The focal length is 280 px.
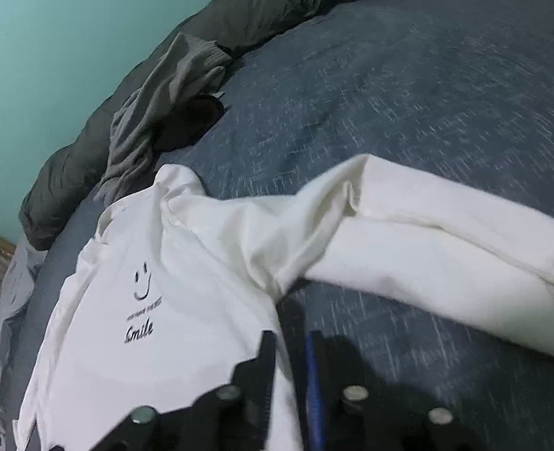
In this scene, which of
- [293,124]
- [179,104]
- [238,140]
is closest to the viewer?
[293,124]

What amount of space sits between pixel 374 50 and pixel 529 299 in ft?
1.054

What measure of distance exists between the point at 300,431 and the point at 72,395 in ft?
1.071

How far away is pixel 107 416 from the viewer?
17.3cm

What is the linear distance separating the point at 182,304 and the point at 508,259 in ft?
0.640

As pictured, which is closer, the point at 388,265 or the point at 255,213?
the point at 388,265

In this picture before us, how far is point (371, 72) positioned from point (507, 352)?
272 mm

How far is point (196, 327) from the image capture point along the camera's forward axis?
0.164 meters

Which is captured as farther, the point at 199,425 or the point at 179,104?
the point at 179,104

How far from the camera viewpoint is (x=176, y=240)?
224 mm

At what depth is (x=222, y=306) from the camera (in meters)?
0.159

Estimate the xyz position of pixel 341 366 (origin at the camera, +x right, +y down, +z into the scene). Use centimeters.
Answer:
(2.2, 4.8, 8.6)

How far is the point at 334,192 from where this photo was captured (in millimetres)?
147

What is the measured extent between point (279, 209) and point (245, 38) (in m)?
0.654

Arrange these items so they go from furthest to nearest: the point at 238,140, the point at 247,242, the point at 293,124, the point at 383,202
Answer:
the point at 238,140 → the point at 293,124 → the point at 247,242 → the point at 383,202

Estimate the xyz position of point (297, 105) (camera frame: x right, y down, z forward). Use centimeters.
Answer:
(2.0, -13.2, 28.5)

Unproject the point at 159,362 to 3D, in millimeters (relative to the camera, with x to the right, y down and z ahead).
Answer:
(-86, 94, 169)

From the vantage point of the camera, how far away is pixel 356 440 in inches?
2.23

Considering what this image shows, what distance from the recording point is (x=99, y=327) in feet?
0.854

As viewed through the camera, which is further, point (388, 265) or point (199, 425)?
point (388, 265)

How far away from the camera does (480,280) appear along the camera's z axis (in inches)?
3.54

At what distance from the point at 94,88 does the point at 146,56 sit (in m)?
0.270

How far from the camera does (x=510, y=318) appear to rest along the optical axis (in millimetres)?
75
